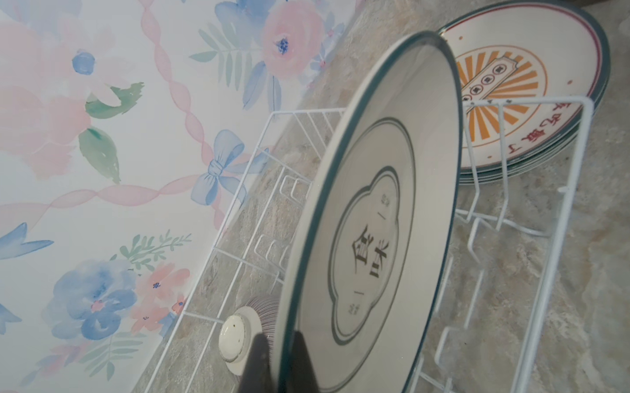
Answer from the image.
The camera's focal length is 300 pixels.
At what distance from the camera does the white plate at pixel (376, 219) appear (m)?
0.164 m
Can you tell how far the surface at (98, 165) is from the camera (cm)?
42.2 cm
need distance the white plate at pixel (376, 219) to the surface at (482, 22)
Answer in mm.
334 mm
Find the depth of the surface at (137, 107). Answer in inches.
16.9 in
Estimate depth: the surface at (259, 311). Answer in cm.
36.5 cm
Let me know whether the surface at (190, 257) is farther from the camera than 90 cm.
No
